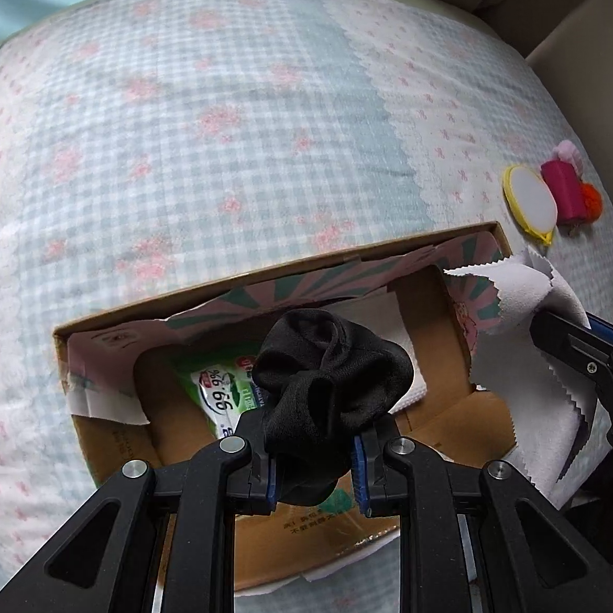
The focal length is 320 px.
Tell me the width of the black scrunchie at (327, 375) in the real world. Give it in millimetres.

Looks like 37 mm.

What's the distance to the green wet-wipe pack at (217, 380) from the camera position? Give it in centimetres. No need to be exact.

I'd say 21 cm.

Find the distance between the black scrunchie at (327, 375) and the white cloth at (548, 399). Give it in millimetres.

The distance is about 120 mm.

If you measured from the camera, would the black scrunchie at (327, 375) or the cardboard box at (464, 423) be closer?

The black scrunchie.

